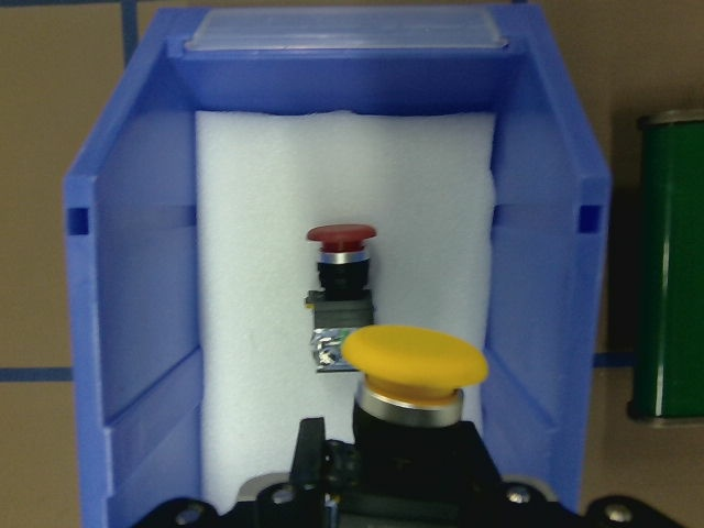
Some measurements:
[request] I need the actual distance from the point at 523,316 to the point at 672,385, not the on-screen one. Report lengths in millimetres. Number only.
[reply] 99
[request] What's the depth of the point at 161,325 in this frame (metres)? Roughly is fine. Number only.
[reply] 0.26
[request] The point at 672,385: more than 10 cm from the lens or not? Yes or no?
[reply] Yes
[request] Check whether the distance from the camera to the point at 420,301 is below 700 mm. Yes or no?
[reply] Yes
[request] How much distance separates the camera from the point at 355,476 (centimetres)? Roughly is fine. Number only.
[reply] 12
